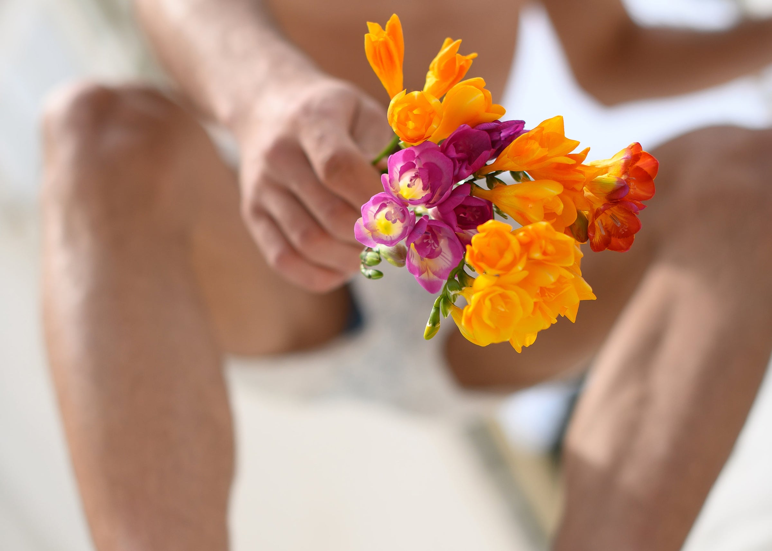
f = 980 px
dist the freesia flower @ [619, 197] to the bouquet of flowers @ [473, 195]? 70 millimetres
